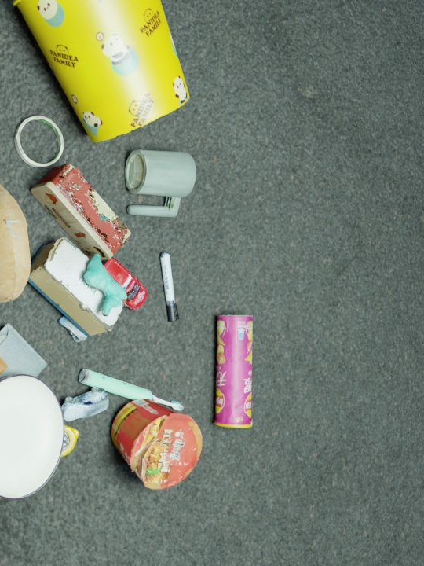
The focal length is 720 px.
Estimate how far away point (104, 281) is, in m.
1.17
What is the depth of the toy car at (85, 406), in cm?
122.9
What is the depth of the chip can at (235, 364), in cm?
137.5
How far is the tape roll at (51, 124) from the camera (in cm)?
121.7
